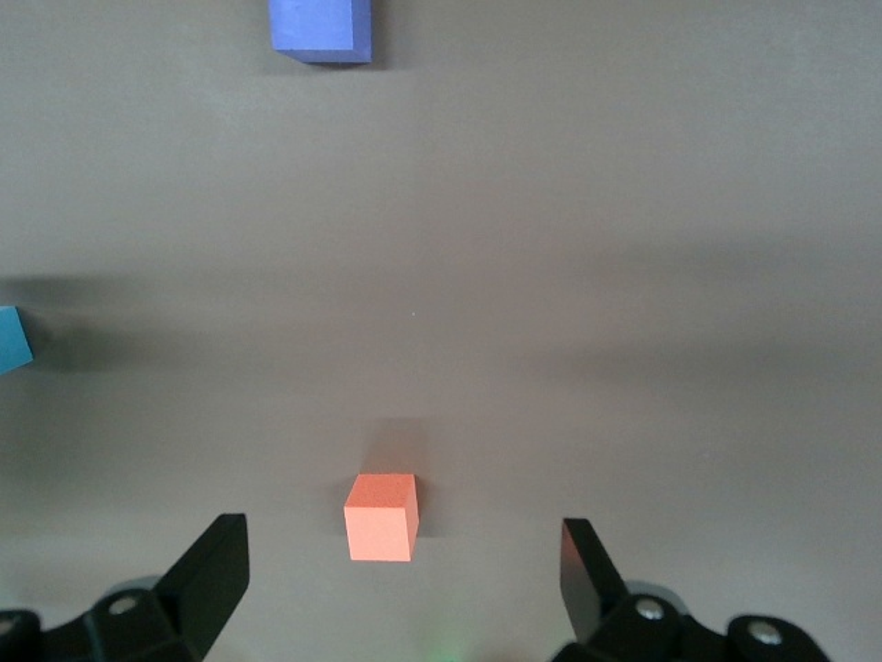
[request] Measure the width of the orange block near (379, 516) from the image.
a: 12.0 centimeters
b: 7.7 centimeters
c: 5.0 centimeters
d: 3.2 centimeters
[reply] b: 7.7 centimeters
[request] Tell me: the blue block near (13, 341) or the purple block near (320, 26), which is nearer the camera?
a: the blue block
b: the purple block
[reply] b: the purple block
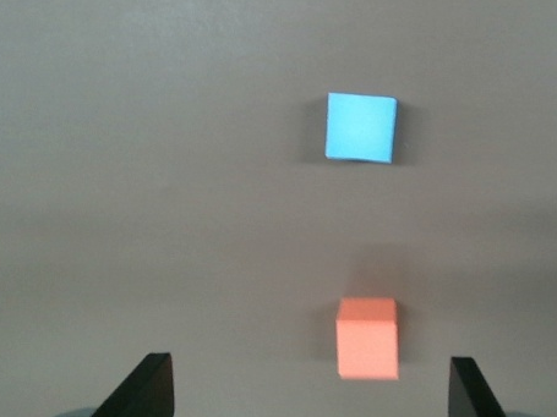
[request] Measure the width of the blue block near (361, 125) from the image.
a: 6.6 centimeters
b: 11.8 centimeters
[reply] a: 6.6 centimeters
